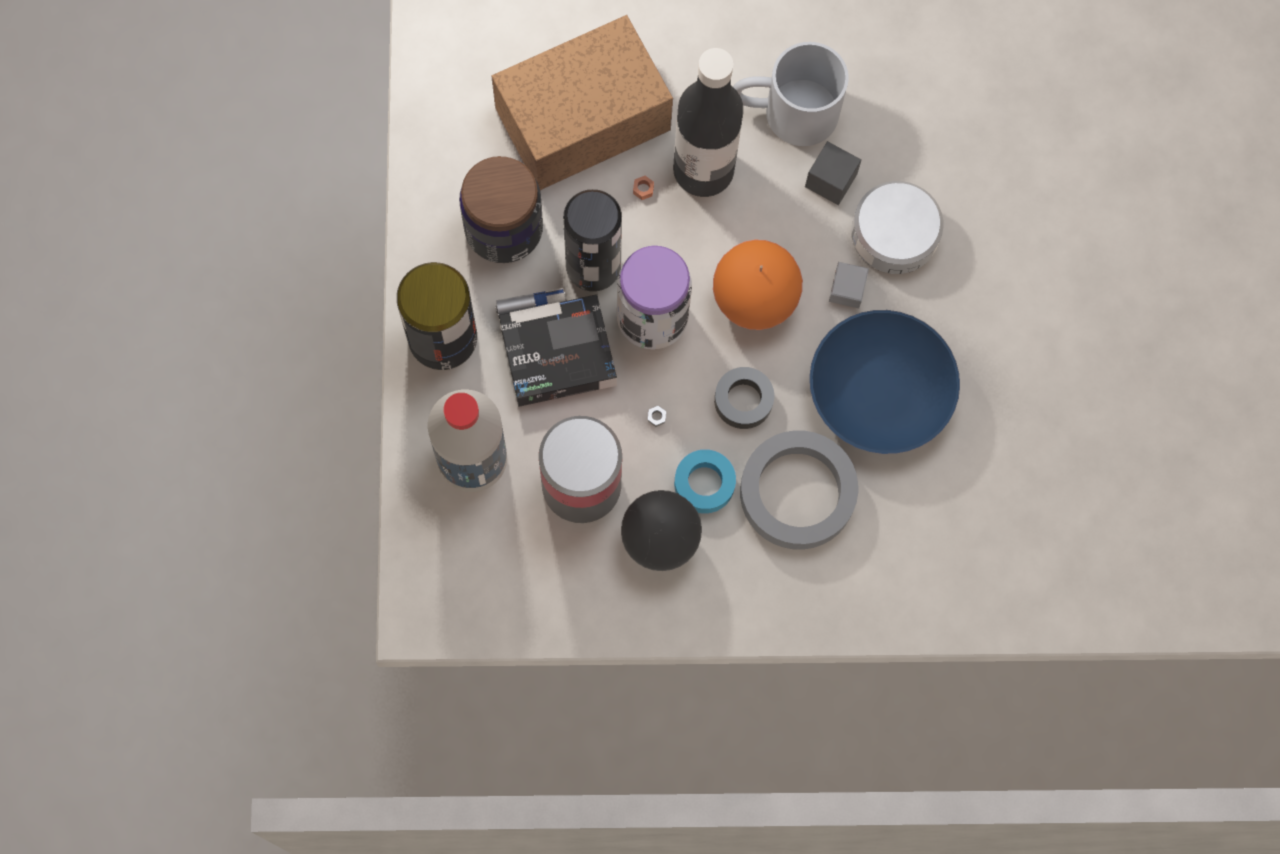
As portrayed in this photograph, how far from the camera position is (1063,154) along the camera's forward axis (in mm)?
2047

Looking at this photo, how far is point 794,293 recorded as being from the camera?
1939mm

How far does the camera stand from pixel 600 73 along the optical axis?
77.93 inches

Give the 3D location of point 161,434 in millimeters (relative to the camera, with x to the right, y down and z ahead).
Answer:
(-609, 10, 2663)

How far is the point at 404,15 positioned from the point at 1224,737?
1338mm

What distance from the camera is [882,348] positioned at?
78.06 inches

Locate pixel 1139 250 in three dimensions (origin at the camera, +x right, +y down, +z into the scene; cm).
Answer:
(48.2, -17.0, 202.1)

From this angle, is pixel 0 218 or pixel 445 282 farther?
pixel 0 218

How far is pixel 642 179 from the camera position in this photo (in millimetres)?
2021

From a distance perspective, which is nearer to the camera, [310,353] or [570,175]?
[570,175]

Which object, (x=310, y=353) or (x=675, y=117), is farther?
(x=310, y=353)

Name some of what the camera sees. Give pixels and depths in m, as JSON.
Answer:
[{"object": "ball", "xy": [661, 530], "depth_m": 1.862}]

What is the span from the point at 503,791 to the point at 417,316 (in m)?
0.87

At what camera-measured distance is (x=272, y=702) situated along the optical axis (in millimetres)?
2572

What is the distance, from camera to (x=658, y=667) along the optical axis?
8.503 feet

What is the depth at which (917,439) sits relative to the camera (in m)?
1.94

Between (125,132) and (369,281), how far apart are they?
0.39m

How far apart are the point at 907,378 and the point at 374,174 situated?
1.03 metres
